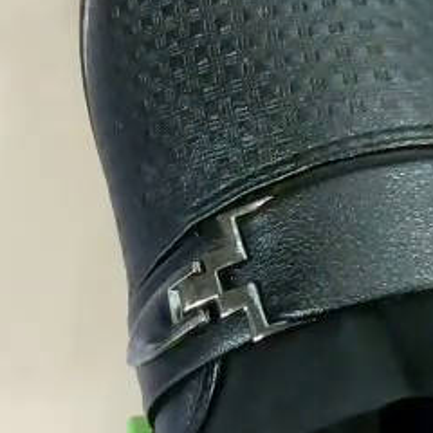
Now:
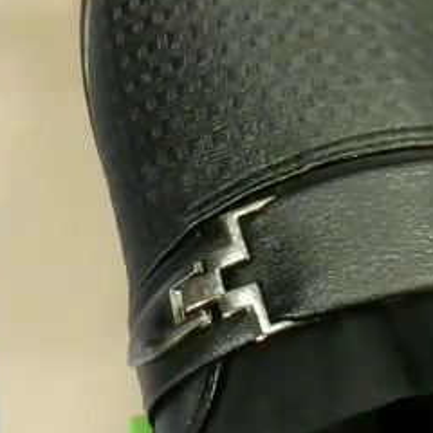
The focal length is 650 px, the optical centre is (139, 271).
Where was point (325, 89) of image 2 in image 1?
moved
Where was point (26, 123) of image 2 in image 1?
[4, 45]
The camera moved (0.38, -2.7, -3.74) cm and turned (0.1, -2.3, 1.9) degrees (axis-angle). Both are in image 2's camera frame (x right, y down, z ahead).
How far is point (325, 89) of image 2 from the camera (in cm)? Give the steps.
In image 1: it moved, so can't triangulate
Depth ≈ 10.0 cm
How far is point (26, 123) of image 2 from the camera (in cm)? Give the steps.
In image 1: (4, 45)
Lens distortion: too large to triangulate
Depth ≈ 33.0 cm
